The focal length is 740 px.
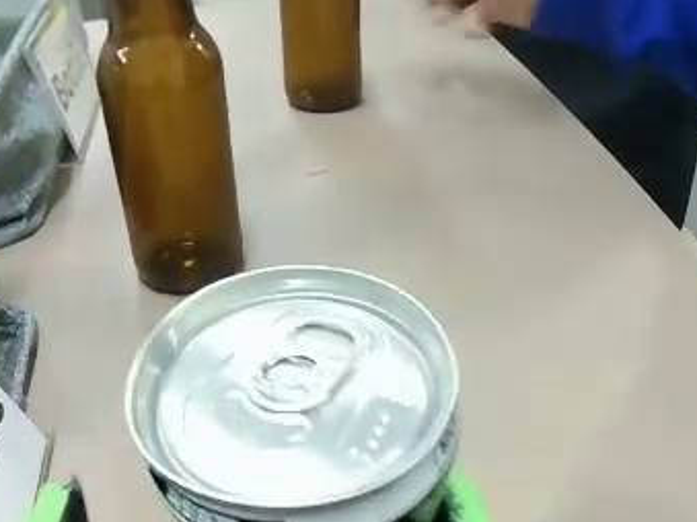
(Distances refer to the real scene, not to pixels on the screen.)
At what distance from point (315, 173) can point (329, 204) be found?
0.035 meters

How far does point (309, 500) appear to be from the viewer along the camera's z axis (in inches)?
4.01

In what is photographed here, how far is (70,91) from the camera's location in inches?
19.04

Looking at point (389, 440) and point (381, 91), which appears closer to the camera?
point (389, 440)

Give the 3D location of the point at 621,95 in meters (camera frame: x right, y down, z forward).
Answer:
(0.253, -0.152, 0.646)

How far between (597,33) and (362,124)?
0.166m

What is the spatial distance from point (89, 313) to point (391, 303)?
0.796 ft

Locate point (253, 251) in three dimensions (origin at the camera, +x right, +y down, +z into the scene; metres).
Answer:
(-0.047, -0.005, 0.372)

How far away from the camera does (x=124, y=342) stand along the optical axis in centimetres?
31.6

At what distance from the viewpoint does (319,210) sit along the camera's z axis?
402 mm

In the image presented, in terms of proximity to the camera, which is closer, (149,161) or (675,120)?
(149,161)

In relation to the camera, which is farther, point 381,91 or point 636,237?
point 381,91

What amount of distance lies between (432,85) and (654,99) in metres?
0.244

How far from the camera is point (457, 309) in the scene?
0.336 m

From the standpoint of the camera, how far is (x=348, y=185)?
1.389 ft

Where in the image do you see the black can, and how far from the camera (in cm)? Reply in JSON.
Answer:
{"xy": [290, 418], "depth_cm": 11.3}

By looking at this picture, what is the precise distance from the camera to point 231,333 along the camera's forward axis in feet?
0.413

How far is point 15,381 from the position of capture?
0.288m
